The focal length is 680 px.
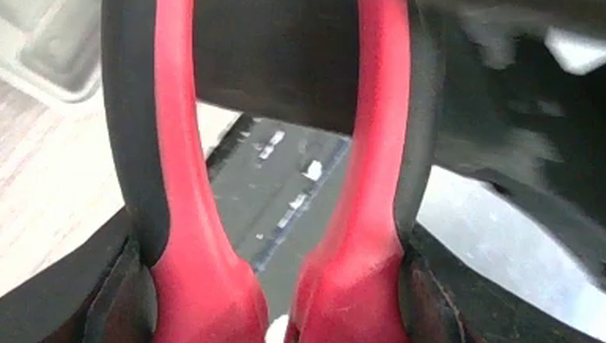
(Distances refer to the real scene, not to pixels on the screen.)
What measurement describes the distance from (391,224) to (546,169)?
4.5cm

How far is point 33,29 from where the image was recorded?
11.08 inches

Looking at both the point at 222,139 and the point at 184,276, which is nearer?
the point at 184,276

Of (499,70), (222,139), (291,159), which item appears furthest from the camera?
(291,159)

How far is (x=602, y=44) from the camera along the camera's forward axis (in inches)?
2.93

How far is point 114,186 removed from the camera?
0.332 metres

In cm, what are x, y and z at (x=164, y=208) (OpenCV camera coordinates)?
(-2.2, 0.6, 10.8)

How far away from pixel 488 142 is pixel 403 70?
0.111 feet

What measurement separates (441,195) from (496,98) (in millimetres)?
341

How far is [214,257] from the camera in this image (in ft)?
0.360

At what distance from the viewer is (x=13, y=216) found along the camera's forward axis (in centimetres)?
30.7

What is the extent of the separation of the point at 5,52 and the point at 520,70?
0.206 m

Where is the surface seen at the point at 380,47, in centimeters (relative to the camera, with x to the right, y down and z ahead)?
(1.3, -2.1, 11.2)

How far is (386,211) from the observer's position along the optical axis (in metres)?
0.113

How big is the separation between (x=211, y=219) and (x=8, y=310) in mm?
35

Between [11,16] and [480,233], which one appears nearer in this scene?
[11,16]

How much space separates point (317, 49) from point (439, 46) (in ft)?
0.085

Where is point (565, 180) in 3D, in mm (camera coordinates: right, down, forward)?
(54, 2, 140)

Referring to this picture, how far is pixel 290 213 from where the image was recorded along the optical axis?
1.316 feet

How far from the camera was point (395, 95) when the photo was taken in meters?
0.112

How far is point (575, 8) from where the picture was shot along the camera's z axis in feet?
0.232

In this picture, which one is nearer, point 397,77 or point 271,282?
point 397,77

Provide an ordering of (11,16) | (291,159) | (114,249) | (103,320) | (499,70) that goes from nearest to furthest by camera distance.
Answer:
(103,320) → (114,249) → (499,70) → (11,16) → (291,159)
